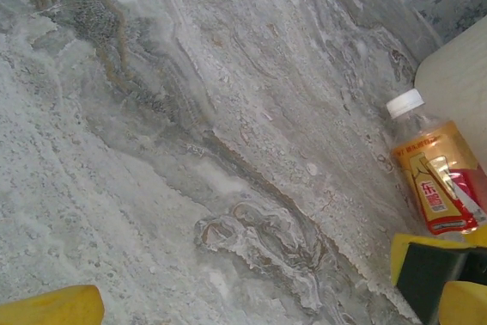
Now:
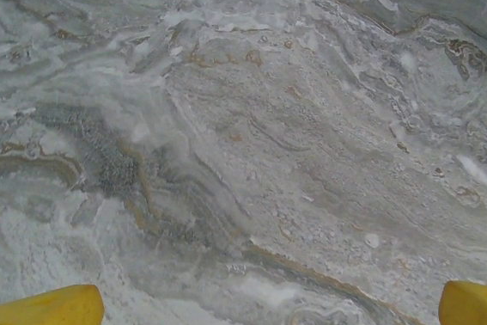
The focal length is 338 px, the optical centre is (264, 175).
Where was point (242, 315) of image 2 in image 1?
[192, 191]
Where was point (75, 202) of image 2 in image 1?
[41, 27]
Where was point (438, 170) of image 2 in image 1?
[368, 136]
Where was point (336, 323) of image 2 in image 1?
[271, 224]
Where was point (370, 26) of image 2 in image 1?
[341, 10]
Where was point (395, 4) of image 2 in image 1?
[361, 4]
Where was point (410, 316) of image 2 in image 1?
[329, 237]
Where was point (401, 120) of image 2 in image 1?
[349, 89]
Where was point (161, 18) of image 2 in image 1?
out of view
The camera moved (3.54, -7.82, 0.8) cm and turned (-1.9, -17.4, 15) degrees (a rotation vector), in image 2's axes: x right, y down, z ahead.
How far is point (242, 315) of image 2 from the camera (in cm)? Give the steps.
Same point in image 1: (192, 191)
Lens distortion: small
With the camera's turn undone = (192, 191) rotated by (1.9, 17.4, -15) degrees = (300, 184)
Disparity in y = 184 - 315 = -131 px
Pixels from centre = 184 - 175 = 9 px
Depth = (focal length × move down - pixels from centre × move ahead) / disparity = (338 × (-7.82) - 9 × 0.8) / (-131) = (-2643.16 - 7.2) / (-131) = -2650.36 / (-131) = 20.2 cm
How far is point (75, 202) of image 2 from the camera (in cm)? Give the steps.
Same point in image 1: (41, 27)
Lens distortion: small
With the camera's turn undone = (41, 27) rotated by (1.9, 17.4, -15) degrees = (138, 79)
Disparity in y = 79 - 202 = -123 px
Pixels from centre = 79 - 175 = -96 px
Depth = (focal length × move down - pixels from centre × move ahead) / disparity = (338 × (-7.82) - (-96) × 0.8) / (-123) = (-2643.16 - (-76.8)) / (-123) = -2566.36 / (-123) = 20.9 cm
